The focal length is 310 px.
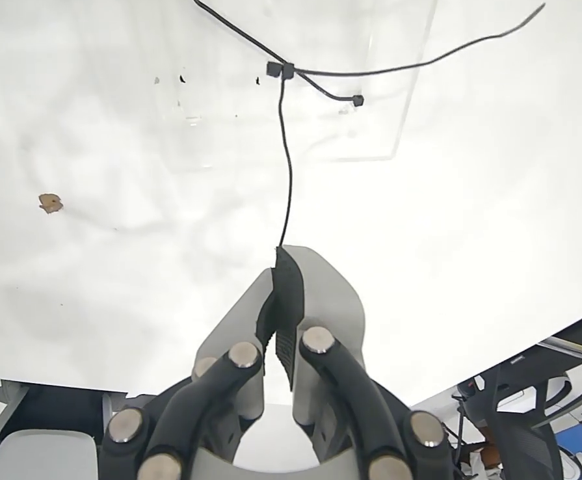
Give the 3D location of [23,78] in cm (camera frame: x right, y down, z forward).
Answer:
(-11.2, -6.7, 12.6)

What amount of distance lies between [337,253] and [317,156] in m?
0.085

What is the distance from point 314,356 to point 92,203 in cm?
16.1

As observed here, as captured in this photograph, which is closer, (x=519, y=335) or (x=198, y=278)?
(x=198, y=278)

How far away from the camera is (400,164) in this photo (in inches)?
7.44

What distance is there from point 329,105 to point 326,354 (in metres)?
0.125

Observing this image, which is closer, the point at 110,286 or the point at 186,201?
the point at 186,201

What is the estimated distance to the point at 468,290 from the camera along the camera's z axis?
0.996 ft

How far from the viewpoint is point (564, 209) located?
242 millimetres

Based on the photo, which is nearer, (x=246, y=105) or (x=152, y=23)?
(x=152, y=23)

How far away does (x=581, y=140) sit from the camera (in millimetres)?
196

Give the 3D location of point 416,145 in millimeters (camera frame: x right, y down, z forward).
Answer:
(71, -53, 182)

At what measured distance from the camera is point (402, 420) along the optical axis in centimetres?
6.9

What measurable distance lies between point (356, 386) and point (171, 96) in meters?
0.140

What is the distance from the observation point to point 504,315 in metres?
0.355

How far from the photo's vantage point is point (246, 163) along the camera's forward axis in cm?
17.3

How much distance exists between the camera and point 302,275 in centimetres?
9.2

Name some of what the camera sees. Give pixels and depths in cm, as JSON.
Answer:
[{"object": "white tabletop", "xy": [498, 181], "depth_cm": 21.1}]
